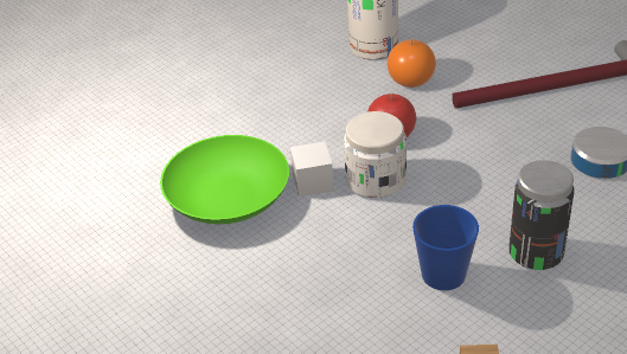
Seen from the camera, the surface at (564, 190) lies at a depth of 1.18 meters.
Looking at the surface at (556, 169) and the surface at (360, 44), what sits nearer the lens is the surface at (556, 169).
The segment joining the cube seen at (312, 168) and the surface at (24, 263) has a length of 0.42 meters.
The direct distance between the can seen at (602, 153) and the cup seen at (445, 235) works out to 0.29 meters.
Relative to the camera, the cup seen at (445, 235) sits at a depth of 1.26 meters.
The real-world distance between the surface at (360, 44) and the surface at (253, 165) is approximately 0.33 meters.
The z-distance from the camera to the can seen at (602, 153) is 1.38 meters.
